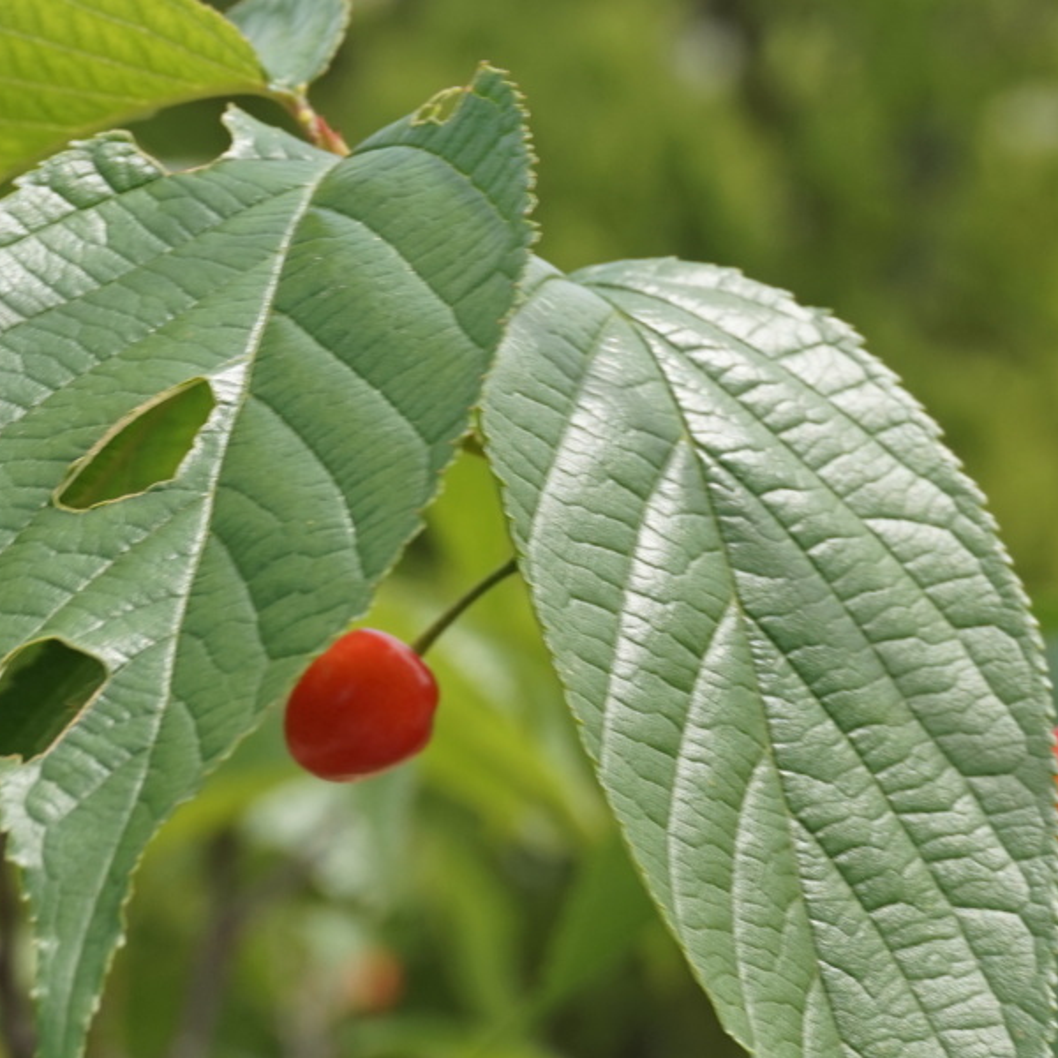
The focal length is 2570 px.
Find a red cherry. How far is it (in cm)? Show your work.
Location: (360, 707)
Edges: (297, 762), (420, 658)
Span in pixels = √((420 - 297)² + (762 - 658)²) = 161 px
True span ≈ 1.1 cm
Depth = focal length × true span / span in pixels = 2570 × 1.1 / 161 = 17.6 cm
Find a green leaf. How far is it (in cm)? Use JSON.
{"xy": [244, 505], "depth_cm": 14.5}
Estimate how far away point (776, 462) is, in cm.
15.8
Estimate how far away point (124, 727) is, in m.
0.135
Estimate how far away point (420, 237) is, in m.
0.157
